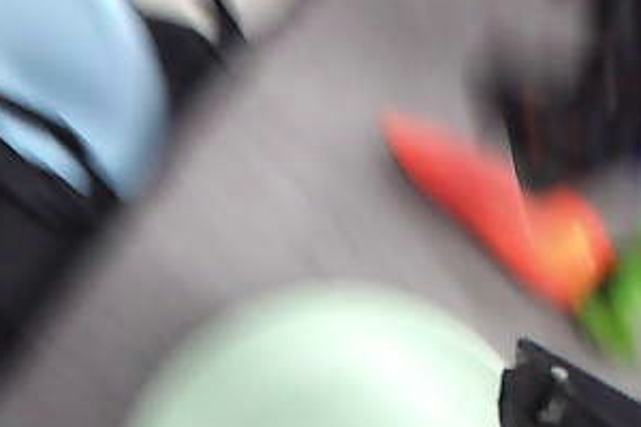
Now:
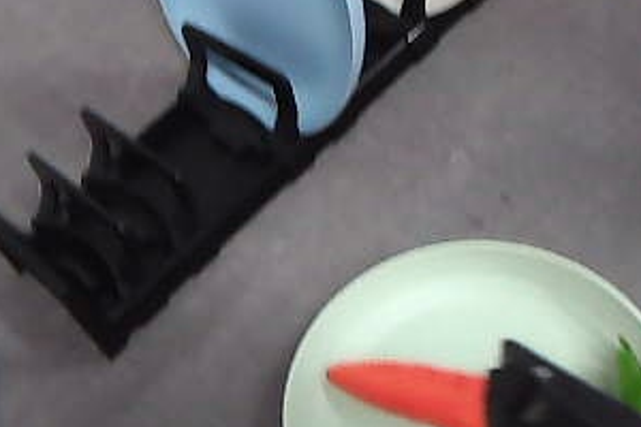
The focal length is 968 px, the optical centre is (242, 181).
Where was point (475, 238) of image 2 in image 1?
[321, 287]
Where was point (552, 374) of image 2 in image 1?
on the gripper
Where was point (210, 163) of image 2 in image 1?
[15, 236]
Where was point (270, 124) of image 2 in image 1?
[75, 184]
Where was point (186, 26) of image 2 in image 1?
out of view
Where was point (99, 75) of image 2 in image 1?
out of view
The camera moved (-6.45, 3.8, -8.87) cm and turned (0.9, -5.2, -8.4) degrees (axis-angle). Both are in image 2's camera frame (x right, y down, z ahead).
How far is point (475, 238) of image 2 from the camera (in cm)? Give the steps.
In image 1: (321, 287)
Lens distortion: small
With the camera's turn undone = (321, 287) rotated by (-0.9, 5.2, 8.4) degrees = (393, 321)
Shift in y = 321 - 238 = 83 px
Pixels from centre = 321 - 181 = 140 px
Depth = (focal length × move down - pixels from centre × move ahead) / shift = (968 × 3.8 - 140 × (-8.87)) / 83 = (3678.4 - (-1241.8)) / 83 = 4920.2 / 83 = 59.3 cm
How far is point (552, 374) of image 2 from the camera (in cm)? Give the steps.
In image 1: it moves with the camera, so can't triangulate
Estimated depth ≈ 11.9 cm
